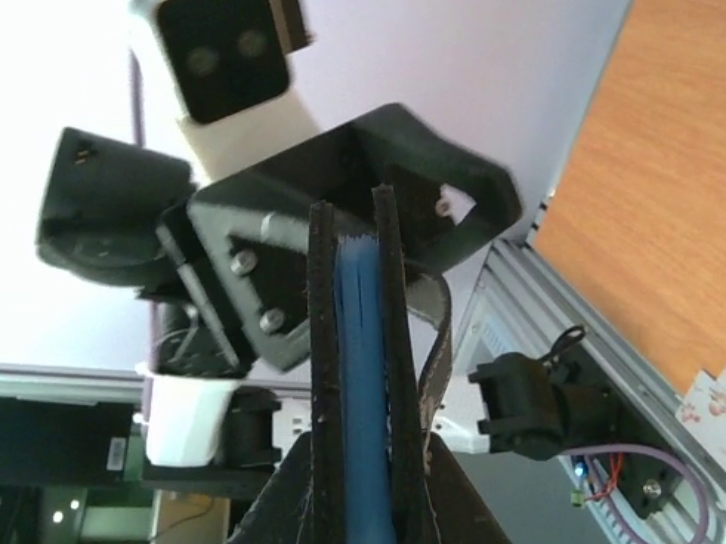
front-most of the point at (28,212), the point at (86,408) = The point at (28,212).
less depth (the point at (15,320) vs the point at (376,417)) = The point at (376,417).
range delta the point at (605,265) minus the point at (62,138) = 368 millimeters.
the point at (49,108) depth estimate = 606 millimeters.
line length the point at (49,108) to the point at (605,265) = 614 millimeters.
distance the point at (376,417) to the point at (28,212) = 712 millimeters.
distance the point at (15,320) to the point at (62,138) = 586 millimeters.
